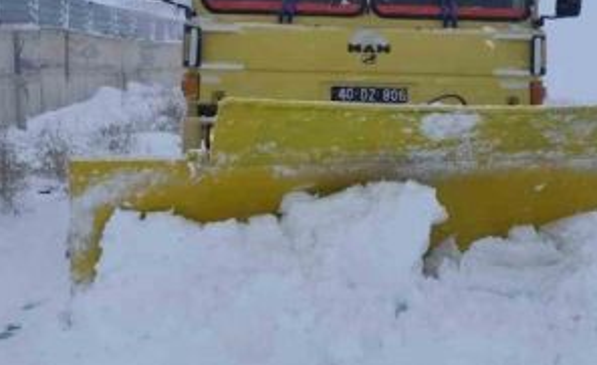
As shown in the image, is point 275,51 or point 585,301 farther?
point 275,51

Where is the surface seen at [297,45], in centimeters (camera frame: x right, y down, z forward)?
(0, -86, 617)

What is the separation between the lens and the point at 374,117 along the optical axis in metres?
4.74

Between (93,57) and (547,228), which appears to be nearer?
(547,228)

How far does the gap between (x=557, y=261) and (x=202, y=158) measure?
2.01m

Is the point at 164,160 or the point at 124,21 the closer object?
the point at 164,160

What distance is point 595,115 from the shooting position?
4902mm

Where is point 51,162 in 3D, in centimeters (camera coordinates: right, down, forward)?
(-236, -20, 989)

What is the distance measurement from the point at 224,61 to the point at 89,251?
68.3 inches

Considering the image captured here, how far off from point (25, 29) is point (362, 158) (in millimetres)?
12765

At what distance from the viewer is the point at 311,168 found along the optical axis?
5.10 m

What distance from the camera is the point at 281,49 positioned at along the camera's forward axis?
20.3 ft

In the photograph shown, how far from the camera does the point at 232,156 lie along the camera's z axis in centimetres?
497

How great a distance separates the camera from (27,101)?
16538mm

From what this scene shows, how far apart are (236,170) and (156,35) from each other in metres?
40.2

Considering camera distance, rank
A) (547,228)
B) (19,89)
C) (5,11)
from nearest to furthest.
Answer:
(547,228), (19,89), (5,11)

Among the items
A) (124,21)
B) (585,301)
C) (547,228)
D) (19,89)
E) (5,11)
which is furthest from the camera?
(124,21)

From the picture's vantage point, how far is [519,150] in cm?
509

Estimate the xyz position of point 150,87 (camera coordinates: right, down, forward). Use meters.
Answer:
(-3.73, -2.43, 25.74)

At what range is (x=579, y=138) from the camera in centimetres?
505

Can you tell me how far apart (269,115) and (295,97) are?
1477 millimetres

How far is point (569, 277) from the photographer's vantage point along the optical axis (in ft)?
16.1

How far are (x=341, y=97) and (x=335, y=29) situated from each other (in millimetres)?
455
